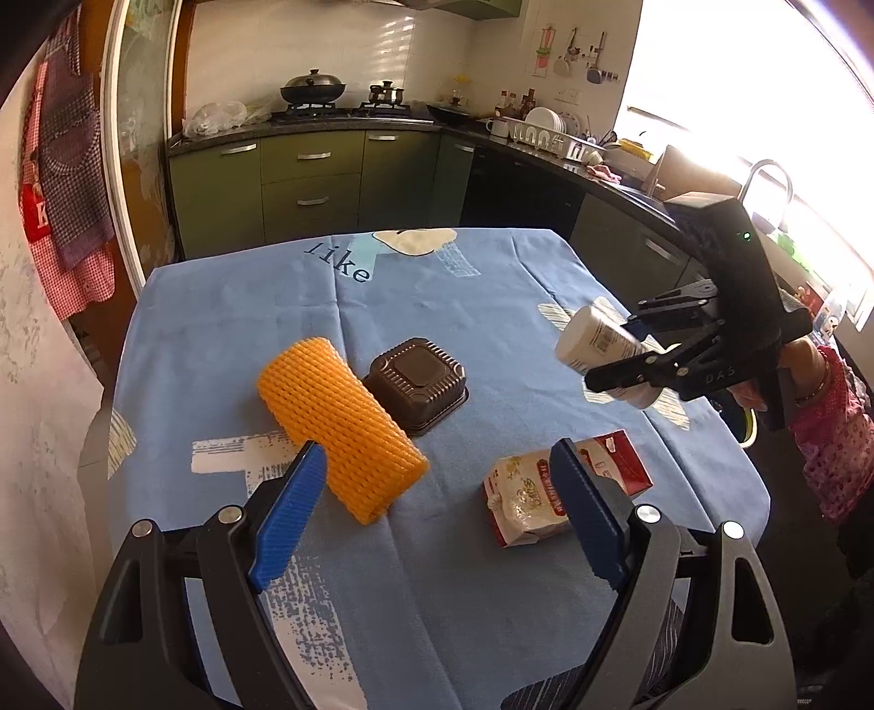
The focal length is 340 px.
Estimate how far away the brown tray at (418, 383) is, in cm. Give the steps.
Physical span ≈ 6.8 cm
Edges: (390, 349), (448, 416)
Span in the image = √((448 - 390)² + (416 - 349)²) = 89 px
Distance = focal length × physical span / span in the image = 340 × 6.8 / 89 = 26.0 cm
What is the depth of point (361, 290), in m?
0.35
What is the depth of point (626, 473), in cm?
19.5
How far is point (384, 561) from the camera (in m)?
0.17
